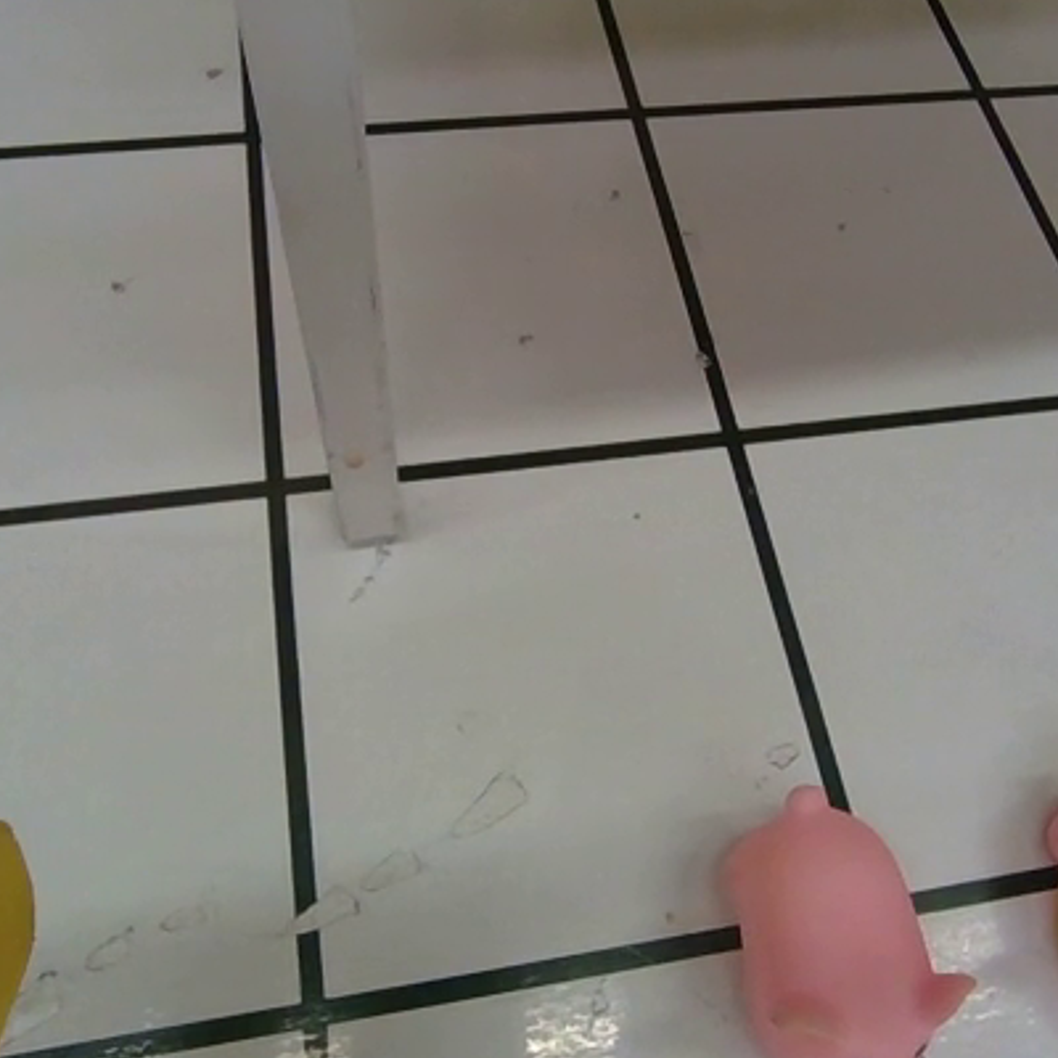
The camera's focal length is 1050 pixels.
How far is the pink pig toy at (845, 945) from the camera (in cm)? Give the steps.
Real size: about 3.1 cm
Edges: (750, 1006), (911, 904)
Apparent size = sqrt((911 - 750)^2 + (1006 - 904)^2) = 191 px
Distance from the camera = focal length * real size / apparent size = 1050 * 3.1 / 191 = 17.0 cm
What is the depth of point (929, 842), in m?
0.20
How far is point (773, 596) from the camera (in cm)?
21.7
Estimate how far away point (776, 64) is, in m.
0.29
